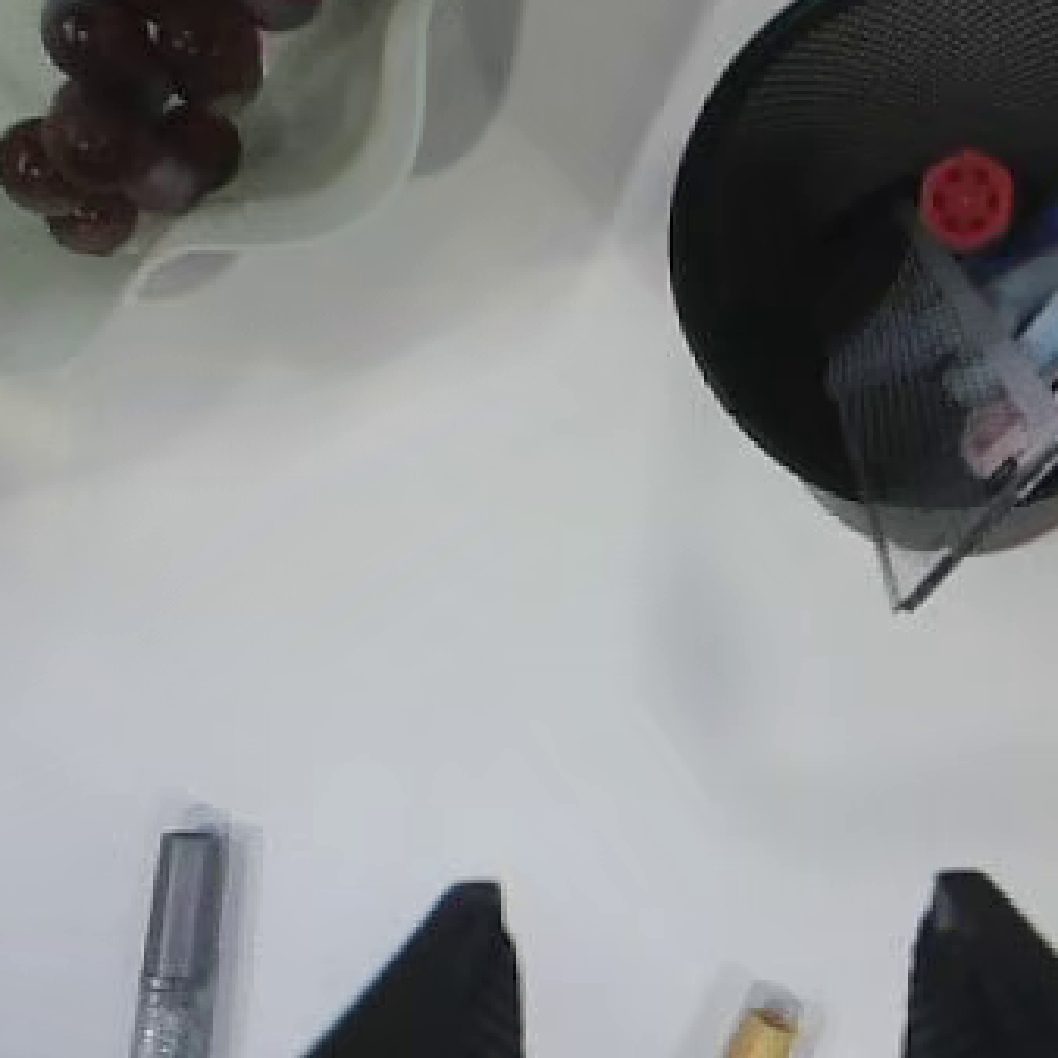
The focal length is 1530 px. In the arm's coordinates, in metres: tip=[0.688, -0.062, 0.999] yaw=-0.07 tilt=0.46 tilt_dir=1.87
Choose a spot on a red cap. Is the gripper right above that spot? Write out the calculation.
Red cap: pixel (968, 189)
Going straight down, the gripper lands at: (854, 715)
Error right in the picture ≈ 0.022 m
Error up in the picture ≈ 0.078 m
Picture right, in the arm's axes = (cos(yaw), sin(yaw)) = (cos(-0.07), sin(-0.07)) = (0.998, -0.070)
Picture up, in the arm's axes = (-sin(yaw), cos(yaw)) = (0.070, 0.998)
Move = error right × picture right + error up × picture up = 0.022 × (0.998, -0.070) + 0.078 × (0.070, 0.998) = (0.027, 0.076) m
Target = tip + move = (0.688, -0.062) + (0.027, 0.076) = (0.715, 0.014) m
Distance to move = √(0.027² + 0.076²) = 0.081 m
Lined up (within 0.02 m)? 0.081 ≥ 0.02, so no
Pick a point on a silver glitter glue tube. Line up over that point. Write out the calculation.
Silver glitter glue tube: pixel (183, 946)
Going straight down, the gripper lands at: (854, 715)
Error right in the picture ≈ -0.144 m
Error up in the picture ≈ -0.049 m
Picture right, in the arm's axes = (cos(yaw), sin(yaw)) = (cos(-0.07), sin(-0.07)) = (0.998, -0.070)
Picture up, in the arm's axes = (-sin(yaw), cos(yaw)) = (0.070, 0.998)
Move = error right × picture right + error up × picture up = -0.144 × (0.998, -0.070) + (-0.049) × (0.070, 0.998) = (-0.147, -0.039) m
Target = tip + move = (0.688, -0.062) + (-0.147, -0.039) = (0.541, -0.101) m
Distance to move = √((-0.147)² + (-0.039)²) = 0.152 m
Already lined up (within 0.02 m)? 0.152 ≥ 0.02, so no
